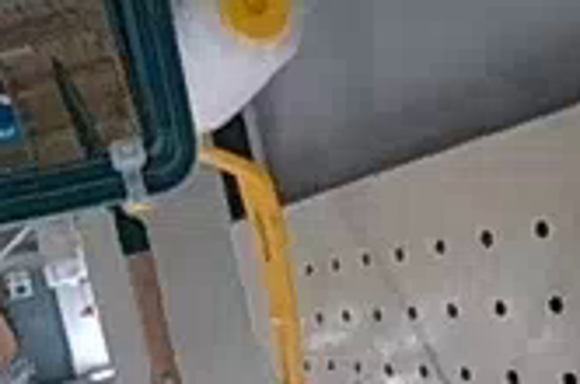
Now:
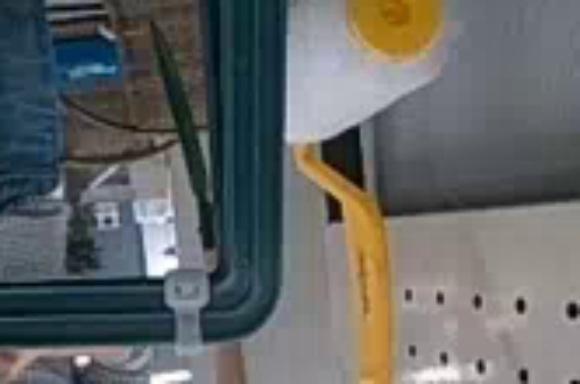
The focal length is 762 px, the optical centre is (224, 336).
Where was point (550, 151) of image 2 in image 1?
[406, 126]
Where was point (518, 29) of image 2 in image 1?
[367, 29]
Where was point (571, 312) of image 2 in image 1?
[439, 248]
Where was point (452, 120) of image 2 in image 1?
[326, 115]
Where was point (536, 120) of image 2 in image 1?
[392, 102]
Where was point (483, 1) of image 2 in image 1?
[336, 11]
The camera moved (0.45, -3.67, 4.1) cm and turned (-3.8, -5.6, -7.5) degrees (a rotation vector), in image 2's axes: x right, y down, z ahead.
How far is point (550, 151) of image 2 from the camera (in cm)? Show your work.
Match in image 1: (406, 126)
Lens distortion: small
With the camera's turn undone = (406, 126) rotated by (3.8, 5.6, 7.5) degrees = (522, 95)
Parallax in y = 95 − 151 = -56 px
Pixels from centre = 95 − 336 = -241 px
Depth = (focal length × move down − pixels from centre × move ahead) ÷ parallax = (762 × (-3.67) − (-241) × 4.1) ÷ (-56) = (-2796.54 − (-988.1)) ÷ (-56) = -1808.44 ÷ (-56) = 32.3 cm
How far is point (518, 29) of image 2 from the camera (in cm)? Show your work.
Match in image 1: (367, 29)
Lens distortion: small
With the camera's turn undone = (367, 29) rotated by (3.8, 5.6, 7.5) degrees = (496, -13)
Parallax in y = -13 − 29 = -42 px
Pixels from centre = -13 − 336 = -349 px
Depth = (focal length × move down − pixels from centre × move ahead) ÷ parallax = (762 × (-3.67) − (-349) × 4.1) ÷ (-42) = (-2796.54 − (-1430.9)) ÷ (-42) = -1365.64 ÷ (-42) = 32.5 cm
